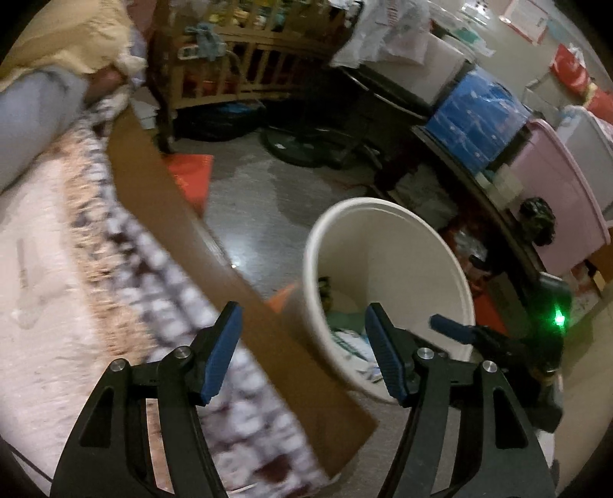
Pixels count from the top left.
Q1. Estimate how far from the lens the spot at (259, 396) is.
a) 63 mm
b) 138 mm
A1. b

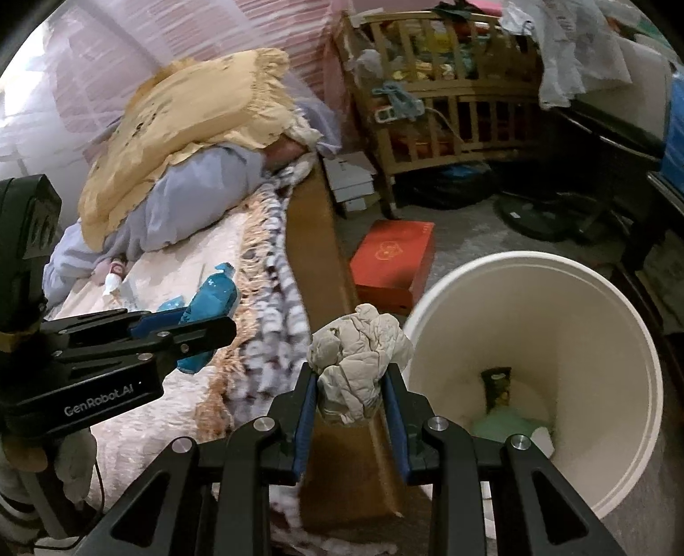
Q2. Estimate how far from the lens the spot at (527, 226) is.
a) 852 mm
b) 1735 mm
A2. a

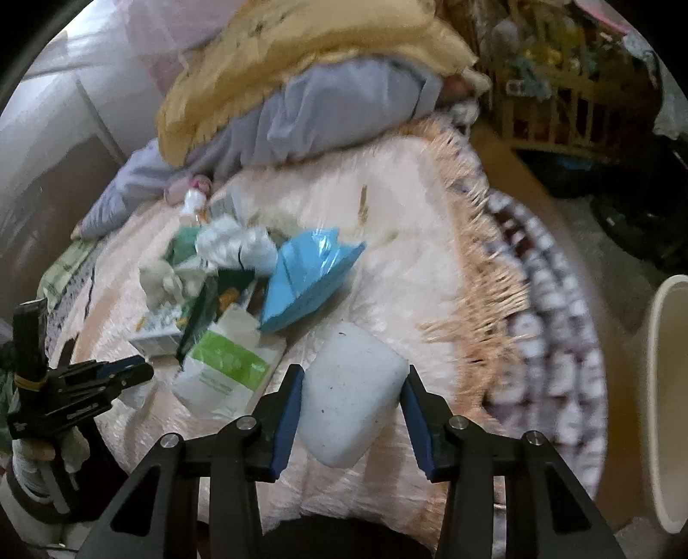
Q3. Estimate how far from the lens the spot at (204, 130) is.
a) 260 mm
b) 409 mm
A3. b

